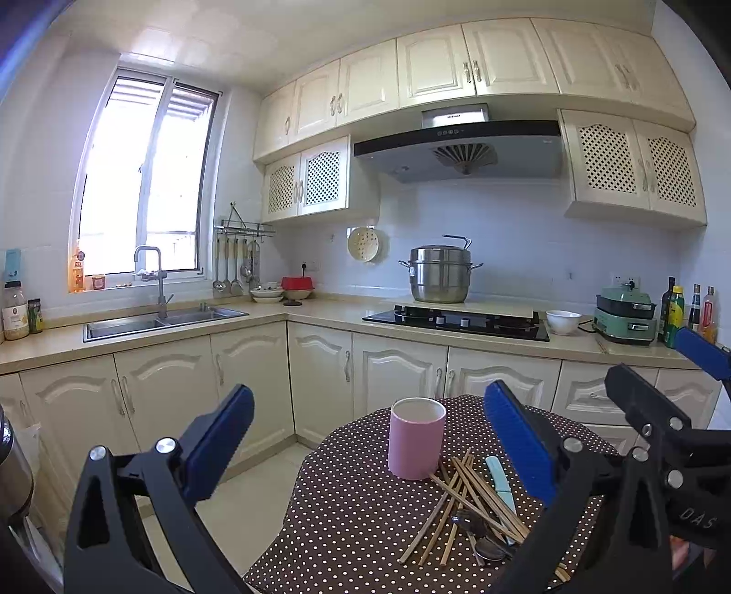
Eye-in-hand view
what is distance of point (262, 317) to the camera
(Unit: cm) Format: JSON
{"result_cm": 120.2}

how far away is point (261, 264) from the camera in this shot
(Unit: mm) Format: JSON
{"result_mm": 1788}

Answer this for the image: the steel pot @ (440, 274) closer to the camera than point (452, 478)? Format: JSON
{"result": false}

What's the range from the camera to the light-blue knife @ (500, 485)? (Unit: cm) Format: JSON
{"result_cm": 31.1}

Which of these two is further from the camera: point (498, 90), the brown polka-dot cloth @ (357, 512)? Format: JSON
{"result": "point (498, 90)"}

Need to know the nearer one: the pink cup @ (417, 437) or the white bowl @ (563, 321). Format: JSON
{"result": "pink cup"}

